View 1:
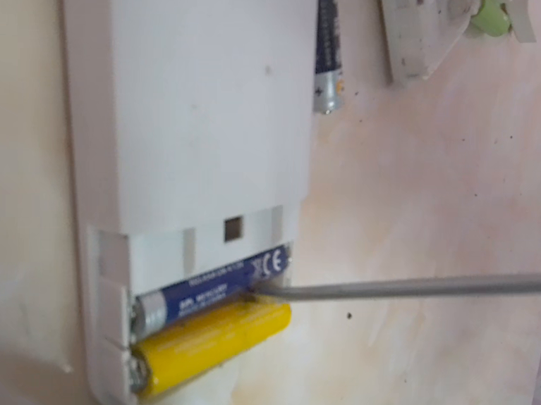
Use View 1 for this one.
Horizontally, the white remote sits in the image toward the left.
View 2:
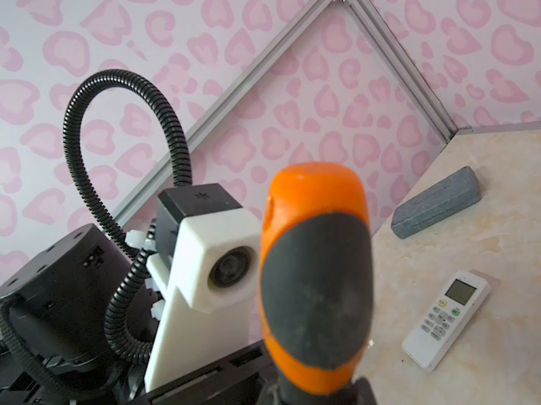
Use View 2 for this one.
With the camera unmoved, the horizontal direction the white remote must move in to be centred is left.
